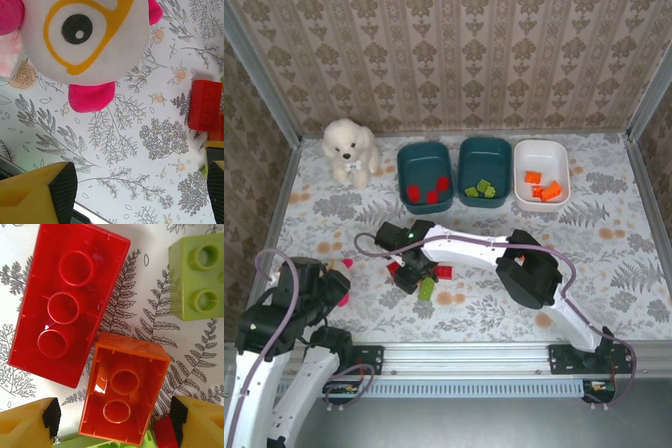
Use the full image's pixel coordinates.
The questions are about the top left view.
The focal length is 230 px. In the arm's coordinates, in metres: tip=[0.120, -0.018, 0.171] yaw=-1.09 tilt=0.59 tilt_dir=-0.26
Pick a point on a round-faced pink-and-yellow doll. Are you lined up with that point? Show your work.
Round-faced pink-and-yellow doll: at (78, 20)
Spot straight below the gripper: (78, 118)
Offset right in the image ~ -0.012 m
Offset up in the image ~ 0.082 m
Image right, in the arm's axes = (cos(yaw), sin(yaw)) = (cos(-1.09), sin(-1.09)) = (0.462, -0.887)
Image up, in the arm's axes = (-sin(yaw), cos(yaw)) = (0.887, 0.462)
Move = offset right * image right + offset up * image up = -0.012 * (0.462, -0.887) + 0.082 * (0.887, 0.462) = (0.067, 0.049) m
New position = tip + move = (0.120, -0.018) + (0.067, 0.049) = (0.187, 0.031) m
Distance to move = sqrt(0.067**2 + 0.049**2) = 0.083 m
Lined up (within 0.02 m)? 0.083 >= 0.02, so no
